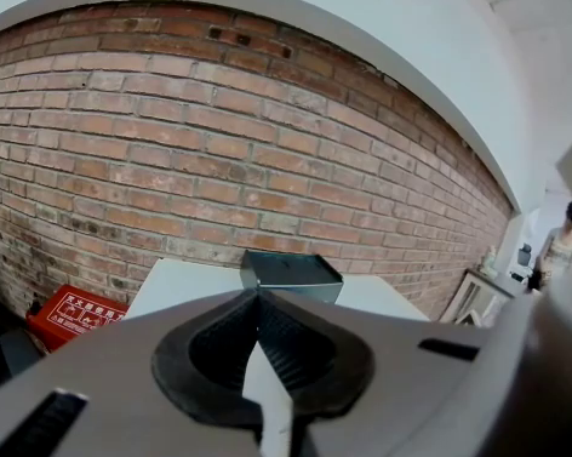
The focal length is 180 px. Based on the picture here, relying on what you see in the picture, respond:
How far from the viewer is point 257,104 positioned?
0.387 metres

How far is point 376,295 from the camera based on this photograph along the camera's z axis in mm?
617

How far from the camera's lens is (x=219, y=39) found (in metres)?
0.289

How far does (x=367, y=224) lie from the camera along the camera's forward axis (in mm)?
633

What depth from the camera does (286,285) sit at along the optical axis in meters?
0.416

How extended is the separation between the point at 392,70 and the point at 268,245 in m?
0.644

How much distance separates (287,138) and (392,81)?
1.461ft

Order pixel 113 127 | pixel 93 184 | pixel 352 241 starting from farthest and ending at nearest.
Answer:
pixel 352 241, pixel 93 184, pixel 113 127

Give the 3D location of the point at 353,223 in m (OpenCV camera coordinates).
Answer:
(0.225, -0.013, 0.609)

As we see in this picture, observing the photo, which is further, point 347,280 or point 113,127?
point 347,280

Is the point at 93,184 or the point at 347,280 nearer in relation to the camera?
the point at 93,184

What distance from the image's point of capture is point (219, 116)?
369 mm

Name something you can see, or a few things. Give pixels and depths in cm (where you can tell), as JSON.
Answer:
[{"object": "black box", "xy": [292, 270], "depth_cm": 48.3}, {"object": "red case", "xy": [76, 316]}, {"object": "brick wall", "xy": [234, 132], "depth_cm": 39.5}]

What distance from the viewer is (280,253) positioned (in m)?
0.548

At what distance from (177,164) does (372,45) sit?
0.585 m

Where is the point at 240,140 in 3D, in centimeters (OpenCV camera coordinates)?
(-11.0, -22.0, 40.9)

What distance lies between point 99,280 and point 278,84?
811mm

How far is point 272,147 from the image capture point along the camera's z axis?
439 mm
